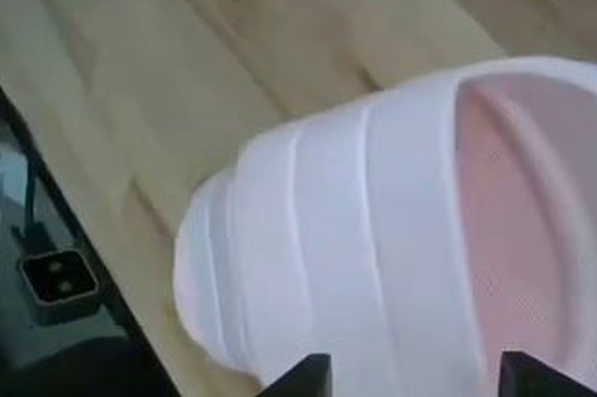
The gripper's remaining advance to be level with the pink slide at (x=504, y=236) is 5.2 cm.
To line the gripper up with the pink slide at (x=504, y=236), it should move 2.5 cm right and 1.1 cm up.
